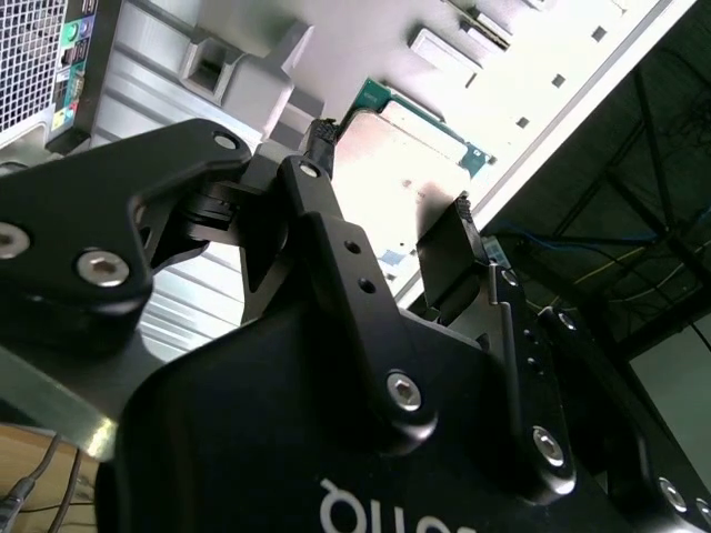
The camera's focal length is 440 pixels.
What depth does the camera see the spot at pixel (550, 166) at? Its depth is about 125.8 centimetres.
What depth does the camera see the spot at pixel (416, 472) at? Its depth is about 6.6 centimetres.
What depth does the camera see the spot at pixel (328, 159) at? Its depth is about 12.7 centimetres.
What depth does the camera see the spot at pixel (467, 149) at? Its depth is about 14.2 centimetres.
What depth does the camera see the spot at pixel (698, 411) at? Its depth is about 110.9 centimetres.
What depth does the camera see the spot at pixel (50, 494) at? Its depth is about 103.2 centimetres.
What's the depth to the spot at pixel (428, 291)? Approximately 15.0 centimetres.
